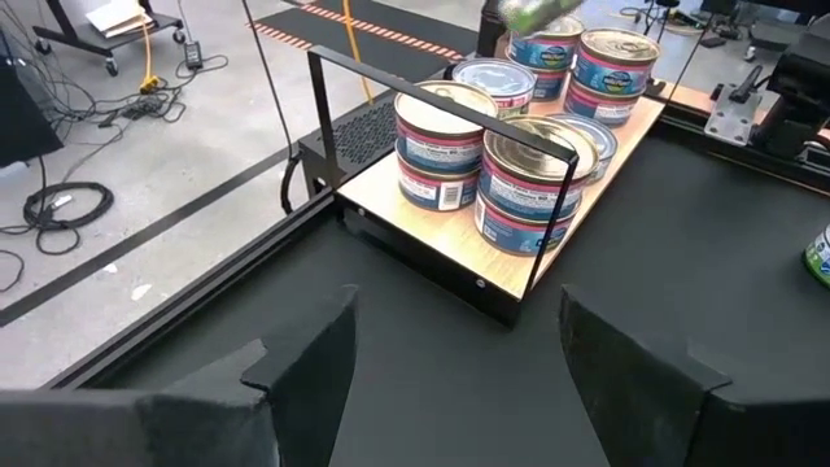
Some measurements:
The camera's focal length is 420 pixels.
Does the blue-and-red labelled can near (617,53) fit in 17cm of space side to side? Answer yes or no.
yes

